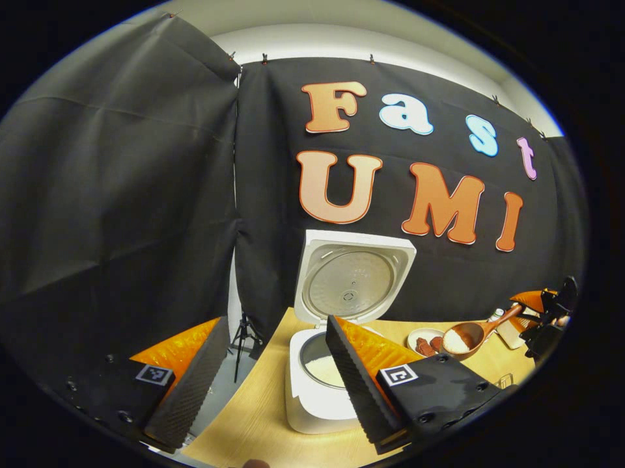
Query: What's the z-distance of point (367, 357) from the camera? No need to be exact.
Result: 90 millimetres
Query: What's the z-distance of point (357, 333) from the camera? No need to be exact.
Result: 118 millimetres
Query: What's the z-distance of point (263, 216) from the camera? No need to be exact.
Result: 907 millimetres
Query: What's the z-distance of point (290, 366) from the camera? No need to be exact.
Result: 313 millimetres
Query: What's the z-distance of point (186, 348) from the camera? No need to be exact.
Result: 85 millimetres
